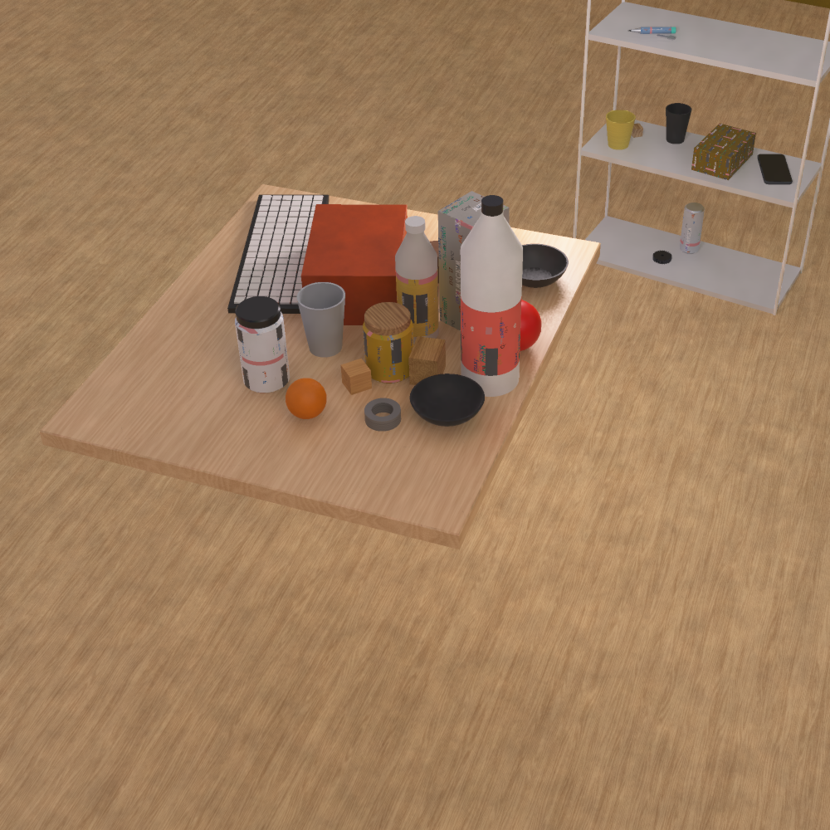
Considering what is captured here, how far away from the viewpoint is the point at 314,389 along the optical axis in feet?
6.110

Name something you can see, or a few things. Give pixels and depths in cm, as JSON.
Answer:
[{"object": "jar", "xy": [261, 344], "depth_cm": 188.0}, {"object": "bowl", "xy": [542, 265], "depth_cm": 217.7}]

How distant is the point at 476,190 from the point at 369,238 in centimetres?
179.6

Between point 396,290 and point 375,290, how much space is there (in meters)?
0.033

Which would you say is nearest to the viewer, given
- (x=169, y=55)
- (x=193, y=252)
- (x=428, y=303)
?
(x=428, y=303)

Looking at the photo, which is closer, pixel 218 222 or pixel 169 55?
pixel 218 222

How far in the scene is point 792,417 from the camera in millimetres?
2999

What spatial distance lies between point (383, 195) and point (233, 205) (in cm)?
44.5

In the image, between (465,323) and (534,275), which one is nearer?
(465,323)

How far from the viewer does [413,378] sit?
1944mm

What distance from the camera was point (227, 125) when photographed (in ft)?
13.718

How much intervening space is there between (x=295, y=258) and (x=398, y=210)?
7.78 inches

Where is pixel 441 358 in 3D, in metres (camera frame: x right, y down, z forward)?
(0.041, -0.086, 1.945)

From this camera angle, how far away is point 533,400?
10.084ft

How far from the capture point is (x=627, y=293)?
3.401 meters

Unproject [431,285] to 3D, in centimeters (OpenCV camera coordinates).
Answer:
(2.5, -19.7, 196.7)

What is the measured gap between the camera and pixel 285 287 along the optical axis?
213.0 centimetres

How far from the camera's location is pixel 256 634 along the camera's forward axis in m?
2.544
